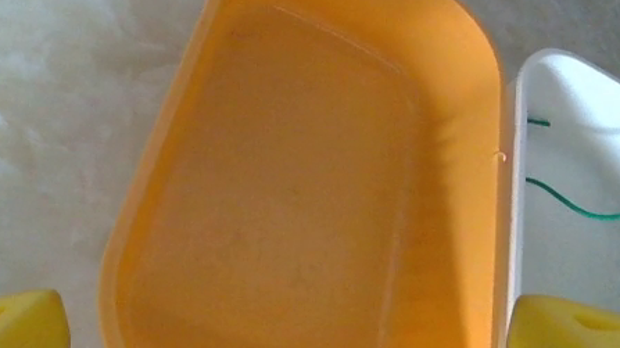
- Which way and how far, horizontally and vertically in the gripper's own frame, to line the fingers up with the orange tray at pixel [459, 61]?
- right by 10.0 centimeters and down by 3.5 centimeters
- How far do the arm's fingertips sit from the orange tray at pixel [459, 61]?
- 25.4 centimeters
